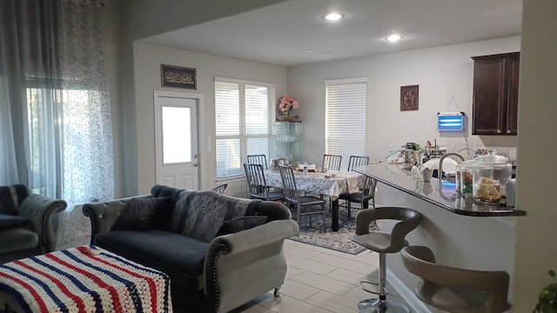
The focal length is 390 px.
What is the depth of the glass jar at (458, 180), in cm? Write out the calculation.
Endpoints: (457, 164), (458, 193)
Actual size ≈ 17.8 cm
Apparent size = √((458 - 457)² + (193 - 164)²) = 29 px
Depth = focal length · actual size / apparent size = 390 · 17.8 / 29 = 239.4 cm
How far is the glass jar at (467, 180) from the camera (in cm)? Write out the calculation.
Endpoints: (467, 160), (466, 195)
Actual size ≈ 21.5 cm
Apparent size = √((467 - 466)² + (195 - 160)²) = 35 px
Depth = focal length · actual size / apparent size = 390 · 21.5 / 35 = 239.6 cm
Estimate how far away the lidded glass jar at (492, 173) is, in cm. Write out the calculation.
Endpoints: (491, 150), (491, 203)
Actual size ≈ 30.5 cm
Apparent size = 203 - 150 = 53 px
Depth = focal length · actual size / apparent size = 390 · 30.5 / 53 = 224.4 cm
